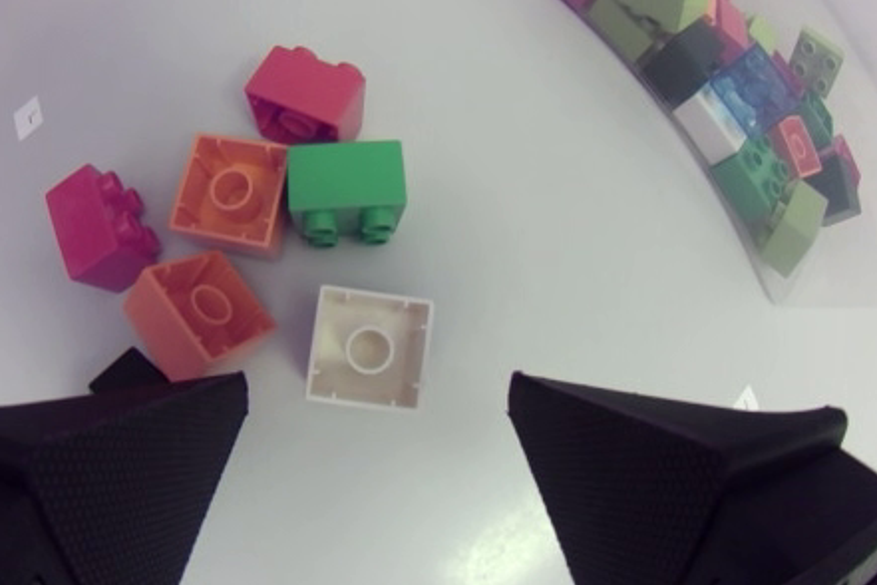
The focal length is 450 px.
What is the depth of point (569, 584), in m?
0.131
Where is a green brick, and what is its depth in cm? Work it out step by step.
Pixel: (347, 178)
Edge pixels: (289, 196), (405, 191)
Apparent size = sqrt((405 - 289)^2 + (196 - 191)^2) = 116 px
True size: about 3.1 cm
Distance = focal length * true size / apparent size = 450 * 3.1 / 116 = 12.0 cm
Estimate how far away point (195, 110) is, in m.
0.152
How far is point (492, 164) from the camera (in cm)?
15.7
